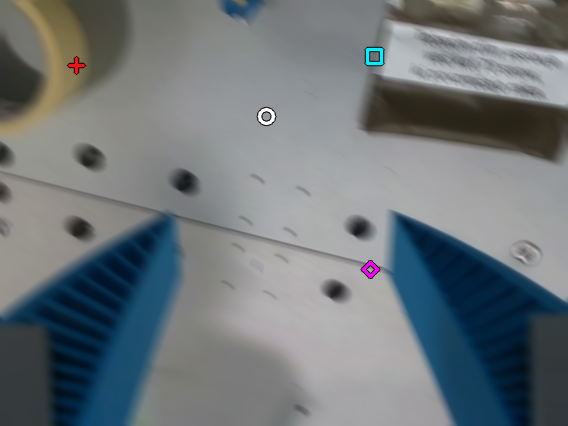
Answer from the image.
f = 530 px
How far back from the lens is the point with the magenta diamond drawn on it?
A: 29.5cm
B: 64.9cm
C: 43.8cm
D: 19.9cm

C

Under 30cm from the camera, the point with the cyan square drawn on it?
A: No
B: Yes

A

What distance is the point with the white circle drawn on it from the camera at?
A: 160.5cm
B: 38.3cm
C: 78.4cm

B

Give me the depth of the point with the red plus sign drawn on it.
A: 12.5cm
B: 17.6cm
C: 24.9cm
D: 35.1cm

D

